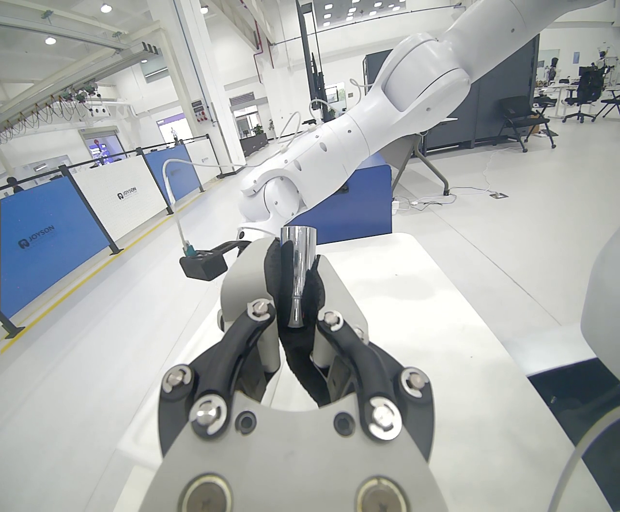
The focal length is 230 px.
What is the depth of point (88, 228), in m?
2.83
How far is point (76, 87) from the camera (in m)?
4.26
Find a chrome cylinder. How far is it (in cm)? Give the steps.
Position in the image: (302, 237)
Endpoints: (298, 226), (298, 327)
Apparent size = 327 - 226 = 101 px
Actual size: about 5.0 cm
Distance from the camera = focal length * actual size / apparent size = 230 * 5.0 / 101 = 11.4 cm
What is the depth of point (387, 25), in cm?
500.0
